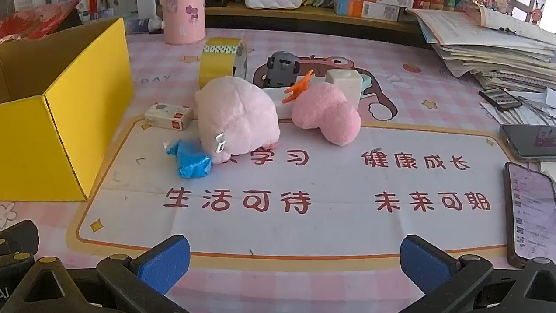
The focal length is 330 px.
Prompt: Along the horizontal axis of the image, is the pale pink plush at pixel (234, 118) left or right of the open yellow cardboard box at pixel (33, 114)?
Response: right

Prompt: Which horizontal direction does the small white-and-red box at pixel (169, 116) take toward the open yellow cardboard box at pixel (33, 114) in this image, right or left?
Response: left

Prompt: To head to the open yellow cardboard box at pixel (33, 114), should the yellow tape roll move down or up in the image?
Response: down

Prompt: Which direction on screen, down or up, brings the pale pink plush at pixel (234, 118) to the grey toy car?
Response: up

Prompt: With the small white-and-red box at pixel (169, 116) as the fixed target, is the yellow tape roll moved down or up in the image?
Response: down

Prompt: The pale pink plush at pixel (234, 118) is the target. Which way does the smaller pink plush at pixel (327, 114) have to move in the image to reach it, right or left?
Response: left

